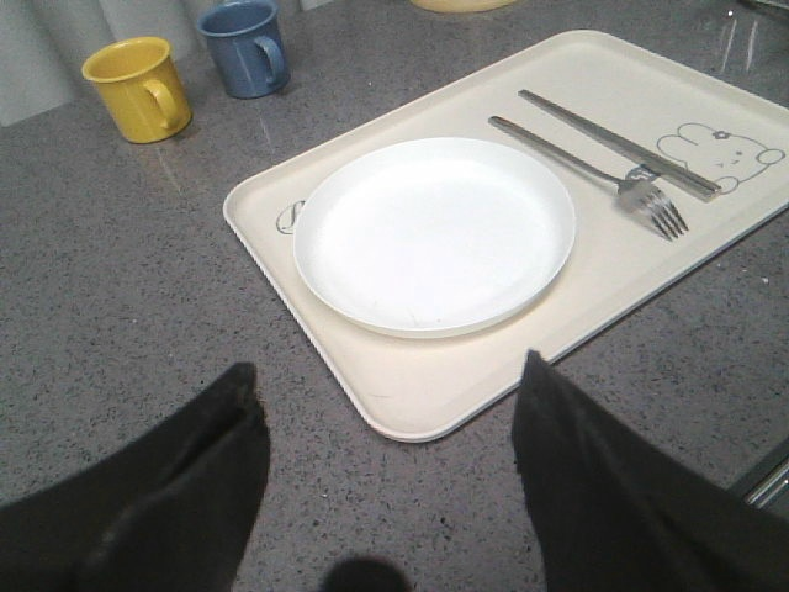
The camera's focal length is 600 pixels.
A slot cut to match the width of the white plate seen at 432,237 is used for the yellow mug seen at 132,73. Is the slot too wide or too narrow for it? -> too wide
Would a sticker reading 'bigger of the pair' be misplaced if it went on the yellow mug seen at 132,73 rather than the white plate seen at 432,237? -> yes
